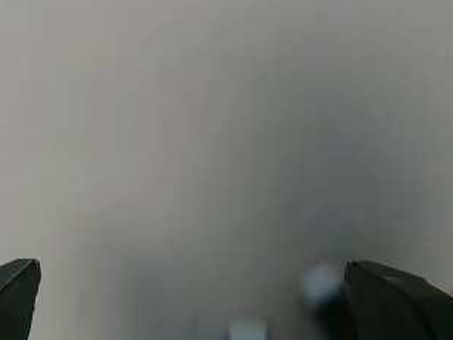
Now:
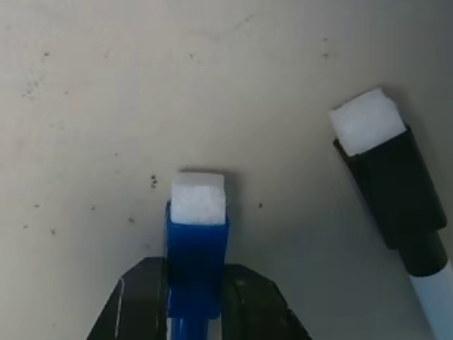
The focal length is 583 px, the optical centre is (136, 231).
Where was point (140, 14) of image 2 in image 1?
[184, 234]
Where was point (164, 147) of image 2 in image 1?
[197, 311]
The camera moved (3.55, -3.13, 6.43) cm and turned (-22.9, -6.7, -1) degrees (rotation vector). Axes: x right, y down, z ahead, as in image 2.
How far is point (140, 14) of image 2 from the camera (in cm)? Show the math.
Same point in image 1: (184, 234)
Lens distortion: small
Corrected for the turn = (184, 234) rotated by (22.9, 6.7, 1) degrees = (264, -13)
Parallax in x = 264 - 140 = 124 px
Pixels from centre = 264 - 136 = 128 px
Depth = (focal length · move right - pixels from centre · move ahead) / parallax = (583 · 3.55 - 128 · 6.43) / 124 = (2069.65 - 823.04) / 124 = 1246.61 / 124 = 10.1 cm
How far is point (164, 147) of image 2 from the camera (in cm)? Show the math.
Same point in image 1: (197, 311)
Lens distortion: small
Corrected for the turn = (197, 311) rotated by (22.9, 6.7, 1) degrees = (271, 75)
Parallax in x = 271 - 164 = 107 px
Pixels from centre = 271 - 136 = 135 px
Depth = (focal length · move right - pixels from centre · move ahead) / parallax = (583 · 3.55 - 135 · 6.43) / 107 = (2069.65 - 868.05) / 107 = 1201.6 / 107 = 11.2 cm
